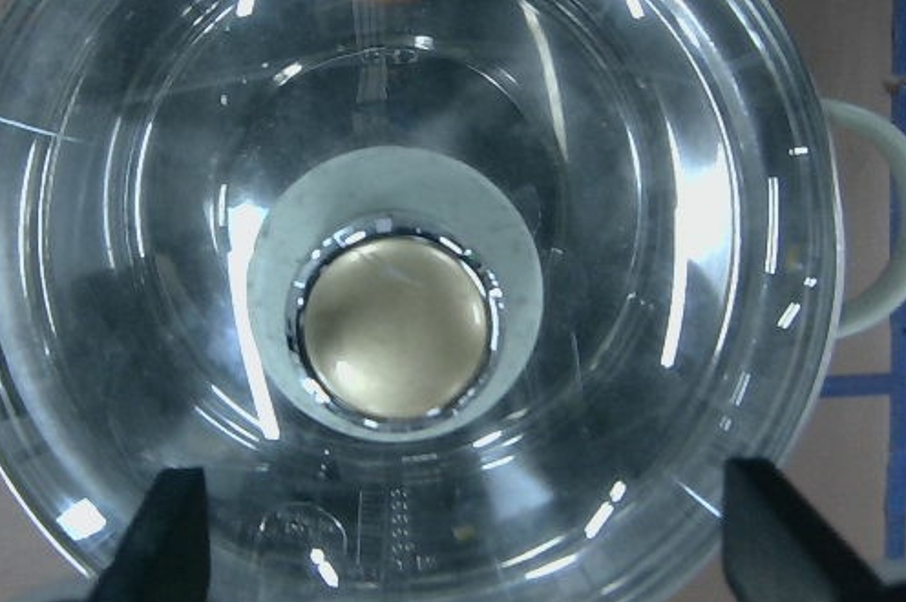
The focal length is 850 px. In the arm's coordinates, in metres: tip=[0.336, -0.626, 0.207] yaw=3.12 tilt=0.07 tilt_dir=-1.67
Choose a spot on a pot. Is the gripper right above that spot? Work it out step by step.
Pot: pixel (386, 174)
Going straight down, the gripper lands at: (451, 441)
Offset right in the picture: about -0.012 m
Offset up in the picture: about 0.057 m
Picture right, in the arm's axes = (cos(yaw), sin(yaw)) = (cos(3.12), sin(3.12)) = (-1.000, 0.022)
Picture up, in the arm's axes = (-sin(yaw), cos(yaw)) = (-0.022, -1.000)
Move = offset right * picture right + offset up * picture up = -0.012 * (-1.000, 0.022) + 0.057 * (-0.022, -1.000) = (0.011, -0.057) m
New position = tip + move = (0.336, -0.626) + (0.011, -0.057) = (0.347, -0.683) m
Length of the move = sqrt(0.011^2 + (-0.057)^2) = 0.058 m
Lined up (within 0.02 m)? 0.058 >= 0.02, so no
